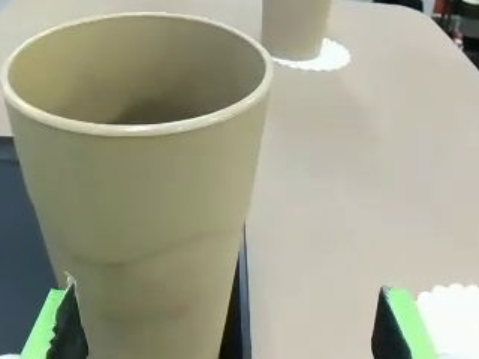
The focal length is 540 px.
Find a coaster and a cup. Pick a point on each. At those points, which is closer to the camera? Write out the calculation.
Coaster: at (336, 56), depth: about 57.8 cm
Cup: at (139, 109), depth: about 22.0 cm
Depths: 22.0 < 57.8
Closer to the camera: cup
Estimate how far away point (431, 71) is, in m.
0.56
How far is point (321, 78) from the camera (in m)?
0.53
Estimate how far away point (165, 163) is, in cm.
14.1
